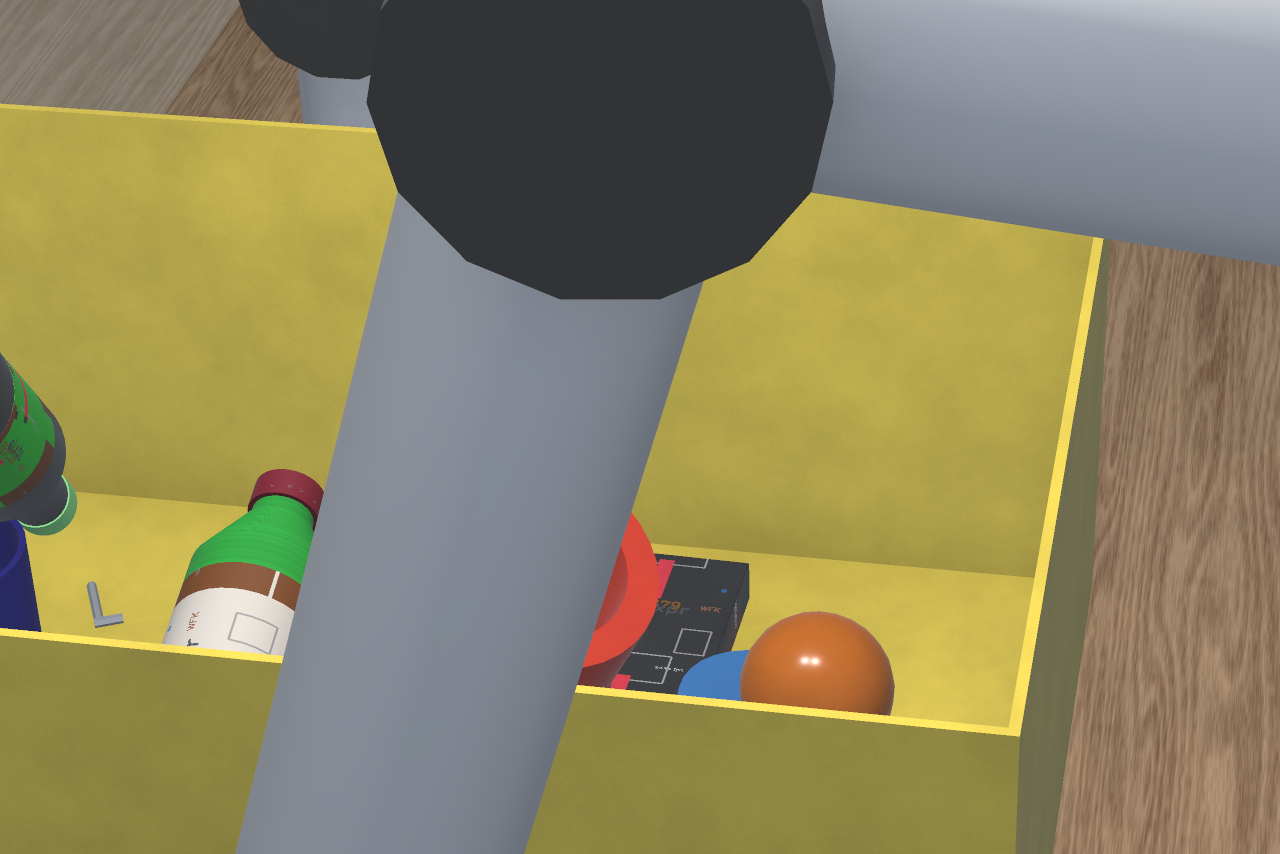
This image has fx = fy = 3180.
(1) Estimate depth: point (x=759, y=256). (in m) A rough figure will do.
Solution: 1.5 m
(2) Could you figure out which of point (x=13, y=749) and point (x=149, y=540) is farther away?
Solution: point (x=149, y=540)
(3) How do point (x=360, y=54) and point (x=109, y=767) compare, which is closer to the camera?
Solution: point (x=109, y=767)
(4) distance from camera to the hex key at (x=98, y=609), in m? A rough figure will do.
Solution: 1.5 m
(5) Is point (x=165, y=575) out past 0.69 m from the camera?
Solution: yes
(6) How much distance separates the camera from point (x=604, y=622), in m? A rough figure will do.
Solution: 1.3 m
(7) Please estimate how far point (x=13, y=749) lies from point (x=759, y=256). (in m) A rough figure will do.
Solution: 0.4 m
